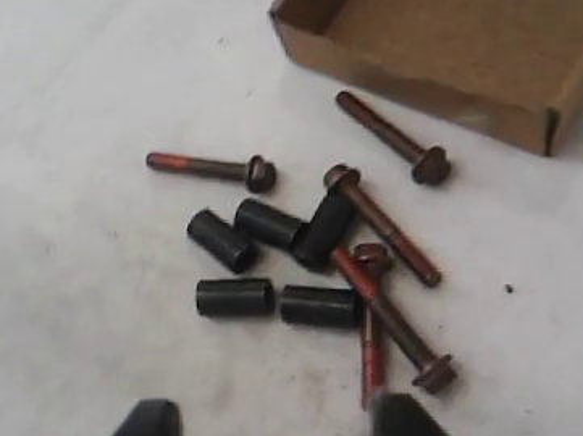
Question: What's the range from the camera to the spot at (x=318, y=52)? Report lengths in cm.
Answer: approx. 40.0 cm

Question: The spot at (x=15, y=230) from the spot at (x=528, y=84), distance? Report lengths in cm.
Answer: approx. 27.6 cm

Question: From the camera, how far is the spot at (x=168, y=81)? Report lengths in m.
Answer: approx. 0.449 m

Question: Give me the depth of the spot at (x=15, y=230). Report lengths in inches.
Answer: approx. 16.8 in

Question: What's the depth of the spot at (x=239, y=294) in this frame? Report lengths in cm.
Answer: approx. 35.9 cm

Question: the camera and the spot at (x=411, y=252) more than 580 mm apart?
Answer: no

